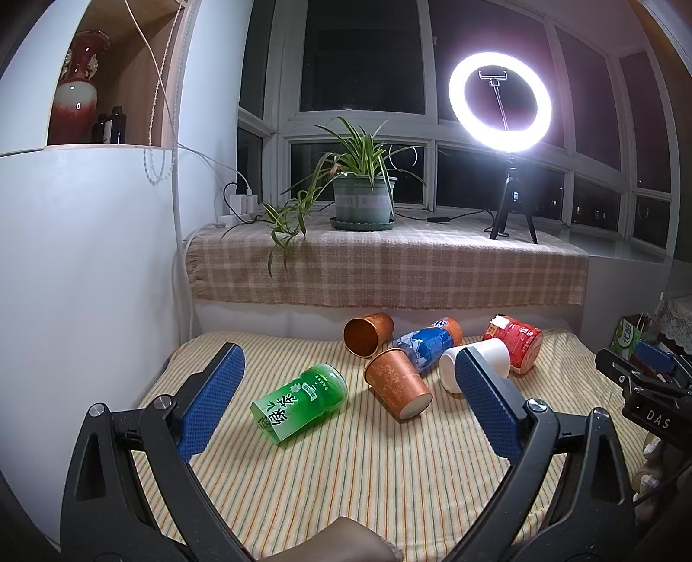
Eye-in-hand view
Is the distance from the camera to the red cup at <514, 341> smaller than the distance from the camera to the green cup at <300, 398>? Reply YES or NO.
NO
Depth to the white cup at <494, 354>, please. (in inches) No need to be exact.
13 in
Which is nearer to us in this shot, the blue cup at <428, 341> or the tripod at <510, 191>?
the blue cup
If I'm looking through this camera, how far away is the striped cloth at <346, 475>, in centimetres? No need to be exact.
23 cm
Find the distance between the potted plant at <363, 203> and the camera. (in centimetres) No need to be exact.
54 cm
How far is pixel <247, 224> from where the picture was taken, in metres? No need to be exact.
0.63 m
